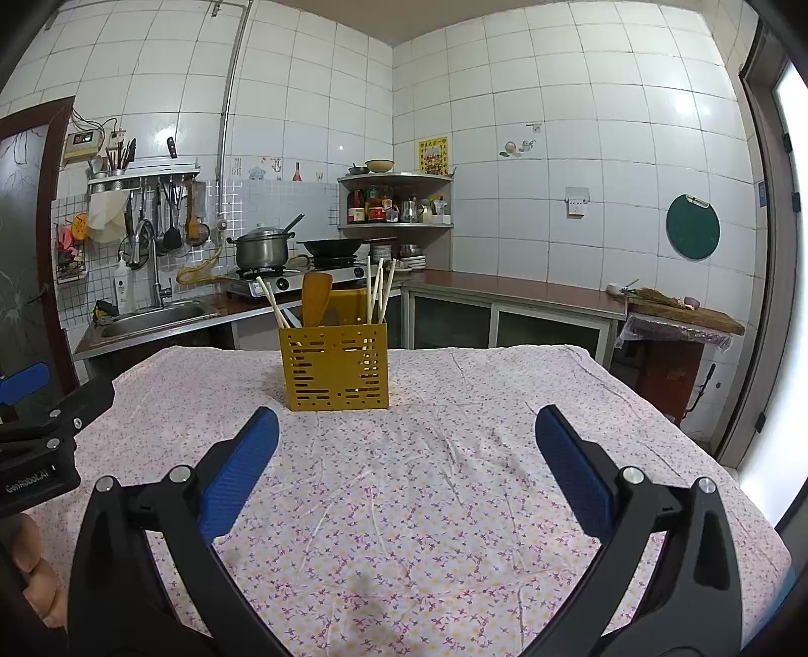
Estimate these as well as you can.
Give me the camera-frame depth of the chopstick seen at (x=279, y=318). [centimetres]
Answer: approx. 41.5 centimetres
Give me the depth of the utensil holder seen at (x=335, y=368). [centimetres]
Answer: approx. 43.0 centimetres
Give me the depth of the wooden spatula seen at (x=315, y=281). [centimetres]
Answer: approx. 45.6 centimetres
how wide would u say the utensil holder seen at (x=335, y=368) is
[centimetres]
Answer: approx. 15.0 centimetres
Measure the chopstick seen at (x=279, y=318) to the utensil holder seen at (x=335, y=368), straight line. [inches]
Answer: approx. 4.2 inches
